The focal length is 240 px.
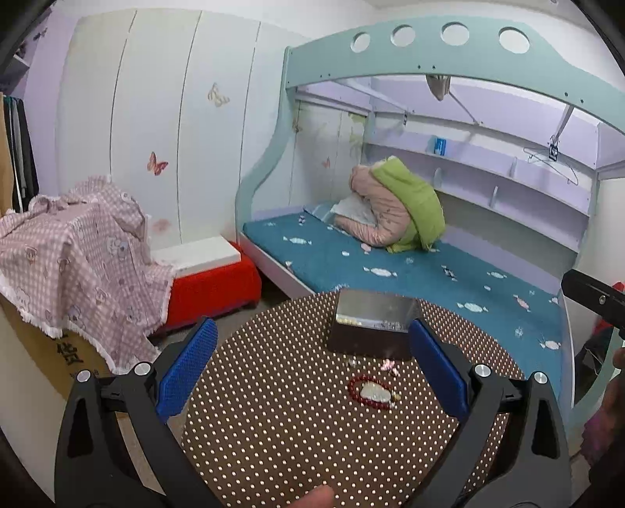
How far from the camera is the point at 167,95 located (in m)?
0.893

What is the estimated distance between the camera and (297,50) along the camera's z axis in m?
1.085

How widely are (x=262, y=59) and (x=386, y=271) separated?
146.6cm

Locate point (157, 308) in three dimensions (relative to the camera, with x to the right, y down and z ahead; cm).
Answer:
(-72.3, 26.5, 92.4)

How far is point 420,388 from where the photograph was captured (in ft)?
0.965

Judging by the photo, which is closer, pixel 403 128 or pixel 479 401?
pixel 479 401

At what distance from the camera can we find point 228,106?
1143 mm

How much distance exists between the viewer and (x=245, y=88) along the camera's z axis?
1148 mm

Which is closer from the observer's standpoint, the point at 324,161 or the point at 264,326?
the point at 264,326

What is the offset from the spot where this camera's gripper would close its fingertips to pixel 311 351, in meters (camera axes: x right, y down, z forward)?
(-0.001, 0.123, 0.229)

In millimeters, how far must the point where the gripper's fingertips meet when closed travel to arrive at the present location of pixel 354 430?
224

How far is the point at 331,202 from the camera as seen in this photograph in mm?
1942

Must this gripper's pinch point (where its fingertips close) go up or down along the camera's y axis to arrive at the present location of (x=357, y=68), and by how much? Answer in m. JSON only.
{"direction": "up", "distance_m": 0.870}

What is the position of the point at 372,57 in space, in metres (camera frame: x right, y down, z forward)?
(0.263, -0.850, 0.767)

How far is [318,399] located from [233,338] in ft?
0.564

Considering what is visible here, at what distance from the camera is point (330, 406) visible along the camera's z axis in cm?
27.1

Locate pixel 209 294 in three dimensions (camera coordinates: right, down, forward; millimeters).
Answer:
(-546, 224, 1170)

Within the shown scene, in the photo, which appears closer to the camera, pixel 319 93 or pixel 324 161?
pixel 319 93

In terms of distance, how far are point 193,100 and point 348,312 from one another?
1309 millimetres

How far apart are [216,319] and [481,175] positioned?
1.937 metres

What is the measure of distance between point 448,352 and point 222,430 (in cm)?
27.9

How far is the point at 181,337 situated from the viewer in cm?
110.3

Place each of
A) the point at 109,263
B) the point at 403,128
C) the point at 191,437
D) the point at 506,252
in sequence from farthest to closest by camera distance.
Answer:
the point at 403,128
the point at 506,252
the point at 109,263
the point at 191,437

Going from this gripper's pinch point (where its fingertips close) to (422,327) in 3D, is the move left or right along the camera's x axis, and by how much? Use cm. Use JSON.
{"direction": "right", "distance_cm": 5.0}

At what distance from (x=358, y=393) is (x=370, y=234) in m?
1.194

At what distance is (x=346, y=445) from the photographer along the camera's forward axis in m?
0.216

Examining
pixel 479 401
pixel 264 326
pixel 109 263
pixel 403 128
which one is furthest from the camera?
pixel 403 128
